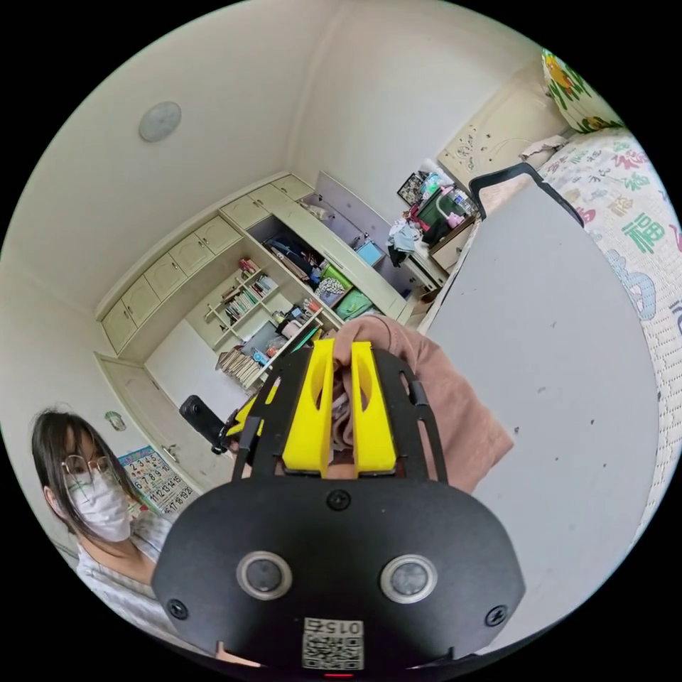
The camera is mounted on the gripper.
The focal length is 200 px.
### Please report the distance between the lens and the spot at [390, 275]. Roughly is fine.
303 cm

### Need depth of the spot at [275, 299] from the camera. Roughly is fine.
287 cm

### For this image, determine the depth of the spot at [197, 198]. Roughly is fine.
178 cm

### Find the real distance, not the image one, between the spot at [204, 486] and the spot at [488, 373]. Roughly is fine.
242 cm

### The spot at [204, 486] — depth? Roughly is fine.
143 cm

